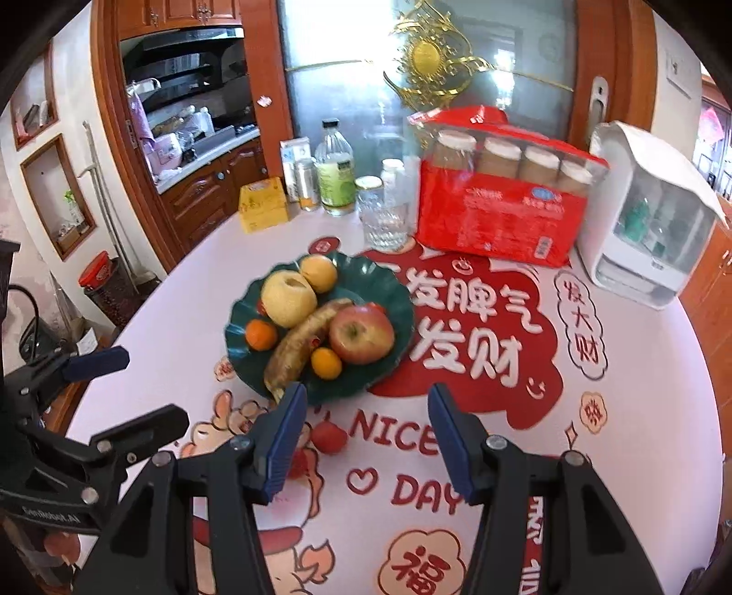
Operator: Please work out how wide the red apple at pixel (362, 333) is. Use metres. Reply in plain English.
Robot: The span of the red apple at pixel (362, 333) from edge to edge is 0.068 metres.
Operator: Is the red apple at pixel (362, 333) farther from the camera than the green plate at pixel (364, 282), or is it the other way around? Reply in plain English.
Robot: Of the red apple at pixel (362, 333) and the green plate at pixel (364, 282), the more remote from the camera is the green plate.
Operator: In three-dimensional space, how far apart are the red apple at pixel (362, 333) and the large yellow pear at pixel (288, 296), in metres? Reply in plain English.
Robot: As the crow flies, the red apple at pixel (362, 333) to the large yellow pear at pixel (288, 296) is 0.099 metres.
